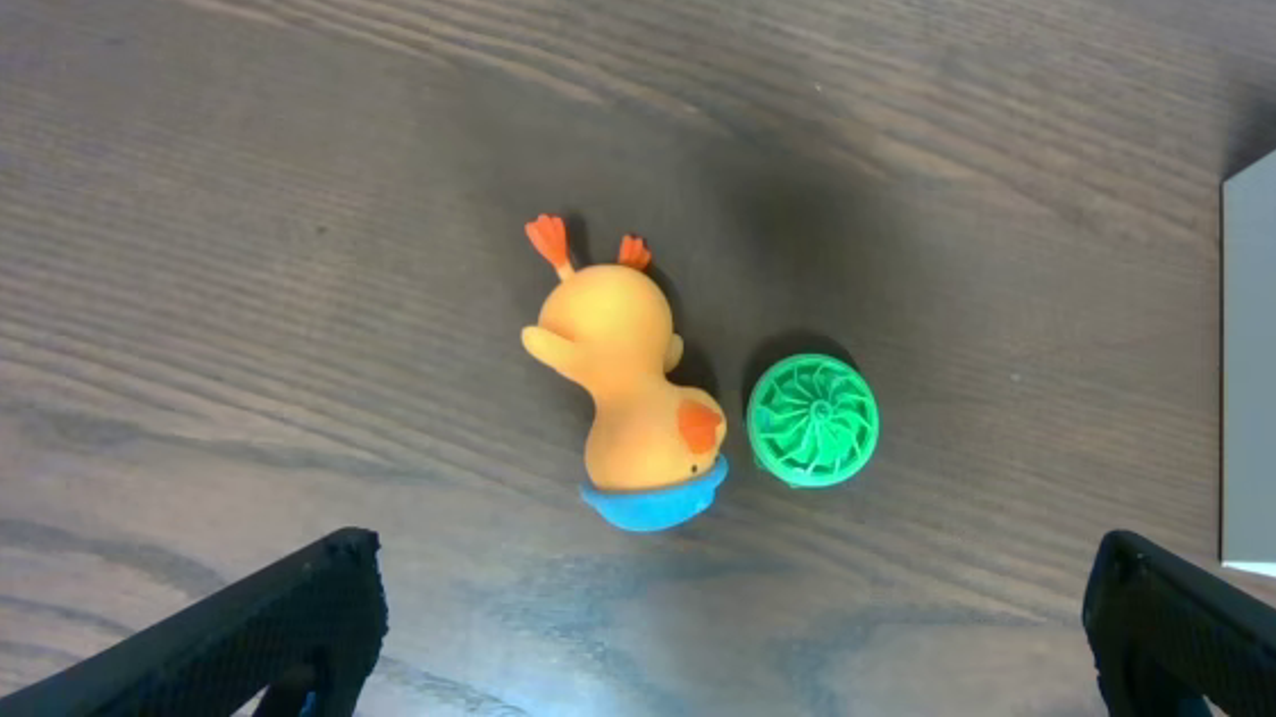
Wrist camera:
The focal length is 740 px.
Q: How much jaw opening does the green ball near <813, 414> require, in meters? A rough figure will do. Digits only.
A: 0.05
